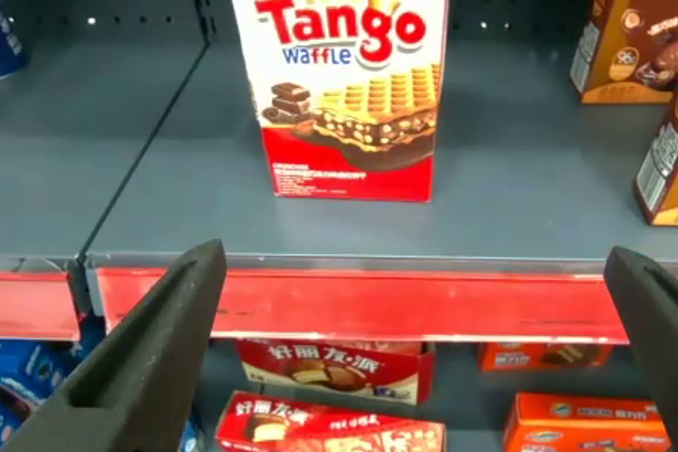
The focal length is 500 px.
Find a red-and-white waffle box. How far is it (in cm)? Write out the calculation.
Position in the image: (367, 370)
Edge pixels: (244, 369), (431, 373)
Span in the image = sqrt((431 - 244)^2 + (373 - 369)^2) = 187 px
True span: about 26.6 cm
Distance = focal length * true span / span in the image = 500 * 26.6 / 187 = 71.1 cm
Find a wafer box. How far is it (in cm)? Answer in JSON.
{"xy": [604, 432], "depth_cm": 59.5}
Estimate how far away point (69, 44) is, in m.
0.47
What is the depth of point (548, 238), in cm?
31.2
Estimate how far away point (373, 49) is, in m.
0.27
